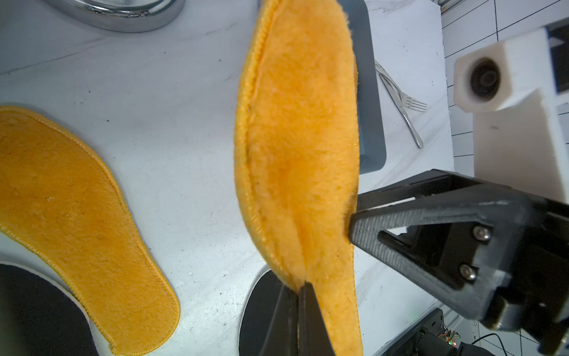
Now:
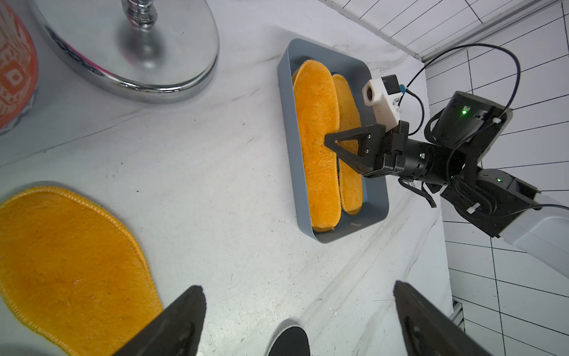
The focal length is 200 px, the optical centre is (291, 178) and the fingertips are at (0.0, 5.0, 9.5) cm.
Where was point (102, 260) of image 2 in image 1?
[73, 181]
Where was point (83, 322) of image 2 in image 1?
[58, 237]
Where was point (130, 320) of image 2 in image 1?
[106, 241]
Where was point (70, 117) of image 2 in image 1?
[31, 39]
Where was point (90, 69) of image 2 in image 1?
out of view
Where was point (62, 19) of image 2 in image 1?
out of view
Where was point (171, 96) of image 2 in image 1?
[137, 25]
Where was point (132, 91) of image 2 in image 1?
[95, 16]
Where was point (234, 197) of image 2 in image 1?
[212, 136]
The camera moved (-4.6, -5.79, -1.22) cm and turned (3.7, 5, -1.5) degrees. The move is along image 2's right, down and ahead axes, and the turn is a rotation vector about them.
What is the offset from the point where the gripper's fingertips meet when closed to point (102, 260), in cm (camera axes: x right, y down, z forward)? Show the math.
In image 1: (73, 181)
Lens distortion: small
Corrected for the turn = (73, 181) rotated by (-3.7, -5, 1.5) degrees = (30, 188)
Parallax in x = 30 − 102 = -72 px
Pixels from centre = 30 − 291 = -261 px
Depth = (focal length × move right − pixels from centre × move ahead) / parallax = (200 × (-4.6) − (-261) × (-1.22)) / (-72) = (-920 − 318.42) / (-72) = -1238.42 / (-72) = 17.2 cm
Right of the camera ≈ -16.4 cm
Down from the camera ≈ 6.6 cm
From the fingertips = (right, down, depth) − fingertips = (-16.4, 6.6, 17.2) − (0.0, 5.0, 9.5) = (-16.4, 1.6, 7.7) cm
Between the fingers? no
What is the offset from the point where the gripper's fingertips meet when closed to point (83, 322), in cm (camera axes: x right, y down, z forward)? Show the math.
In image 1: (58, 237)
Lens distortion: small
Corrected for the turn = (58, 237) rotated by (-3.7, -5, 1.5) degrees = (4, 252)
Parallax in x = 4 − 83 = -79 px
Pixels from centre = 4 − 291 = -287 px
Depth = (focal length × move right − pixels from centre × move ahead) / parallax = (200 × (-4.6) − (-287) × (-1.22)) / (-79) = (-920 − 350.14) / (-79) = -1270.14 / (-79) = 16.1 cm
Right of the camera ≈ -16.9 cm
Down from the camera ≈ 10.9 cm
From the fingertips = (right, down, depth) − fingertips = (-16.9, 10.9, 16.1) − (0.0, 5.0, 9.5) = (-16.9, 5.9, 6.6) cm
Between the fingers? no
